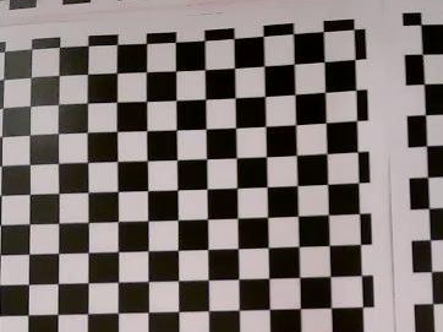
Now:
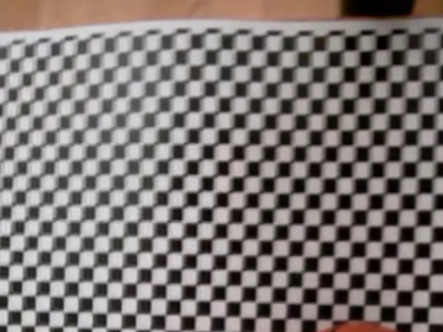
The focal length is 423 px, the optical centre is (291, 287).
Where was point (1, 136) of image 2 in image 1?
out of view
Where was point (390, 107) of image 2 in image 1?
out of view
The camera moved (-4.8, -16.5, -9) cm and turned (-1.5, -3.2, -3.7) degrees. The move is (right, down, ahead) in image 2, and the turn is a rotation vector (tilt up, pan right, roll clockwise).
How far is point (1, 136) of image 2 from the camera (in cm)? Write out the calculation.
Match in image 1: out of view, so can't triangulate
Depth by eye: about 18.6 cm
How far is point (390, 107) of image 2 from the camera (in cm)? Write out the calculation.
Match in image 1: out of view, so can't triangulate
Depth by eye: about 17.5 cm
